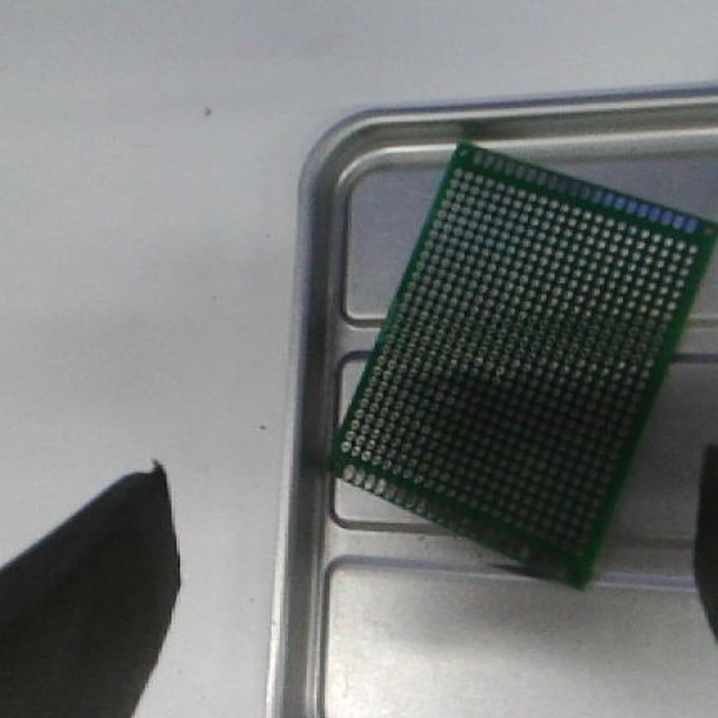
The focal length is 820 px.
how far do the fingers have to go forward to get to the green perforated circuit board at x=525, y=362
Looks like 6.3 cm.

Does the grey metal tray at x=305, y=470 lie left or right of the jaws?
Left.

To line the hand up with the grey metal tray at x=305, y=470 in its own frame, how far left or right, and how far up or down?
It's 2.9 cm left and 2.8 cm down.

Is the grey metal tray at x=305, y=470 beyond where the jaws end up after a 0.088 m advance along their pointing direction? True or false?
False.

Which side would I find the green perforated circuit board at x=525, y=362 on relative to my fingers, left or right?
Confirmed: right.

